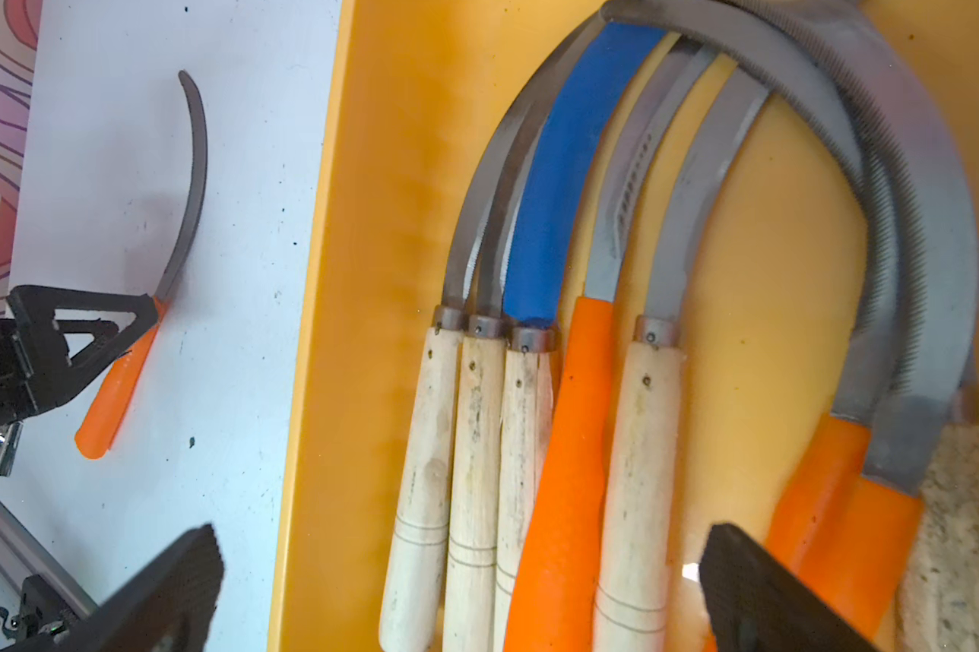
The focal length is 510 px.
Operator: Ignoring left-right and up-down, how far ahead of the fingers along the tool axis is the blue blade @ x=603, y=73? I need it in m. Roughly is fine.
Robot: About 0.15 m
Operator: Could you work out how far sideways the hand needs to shift to line up with the blue blade @ x=603, y=73? I need it in m. Roughly is fine.
Robot: 0.05 m to the right
Operator: Am I supposed to move up or down in my camera frame to point at the blue blade @ x=603, y=73?
Robot: Up
